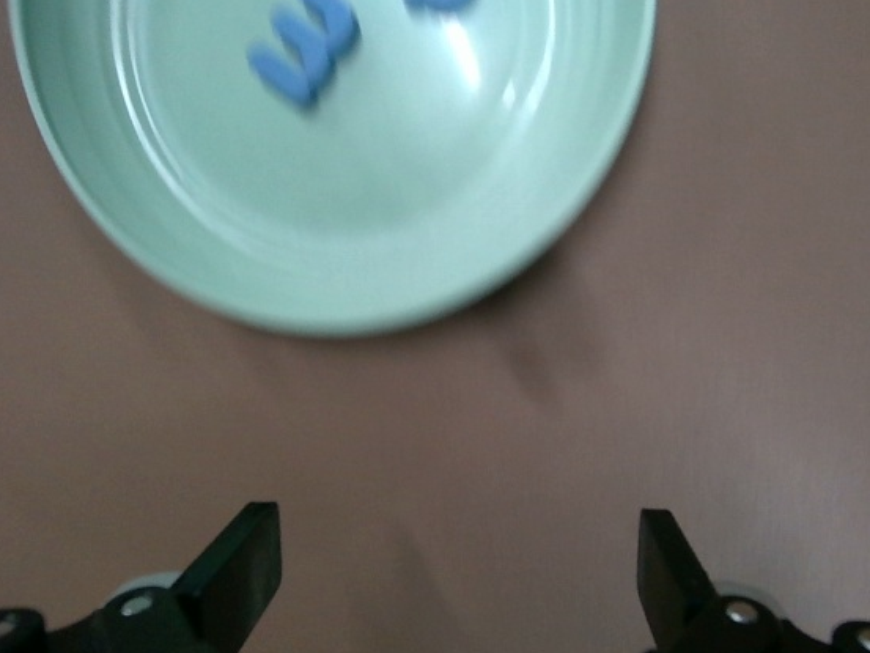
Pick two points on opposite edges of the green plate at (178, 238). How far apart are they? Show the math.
True span ~ 18.3 cm
Opposite edges: (40, 129), (628, 129)
Apparent span = 628 - 40 = 588 px
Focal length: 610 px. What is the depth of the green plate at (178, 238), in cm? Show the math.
Distance from the camera = focal length * true span / apparent span = 610 * 18.3 / 588 = 19.0 cm
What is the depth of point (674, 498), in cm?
21.4
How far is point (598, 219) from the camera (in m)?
0.207
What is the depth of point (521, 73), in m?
0.199
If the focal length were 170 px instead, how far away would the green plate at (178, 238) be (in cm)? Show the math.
Distance from the camera = focal length * true span / apparent span = 170 * 18.3 / 588 = 5.3 cm
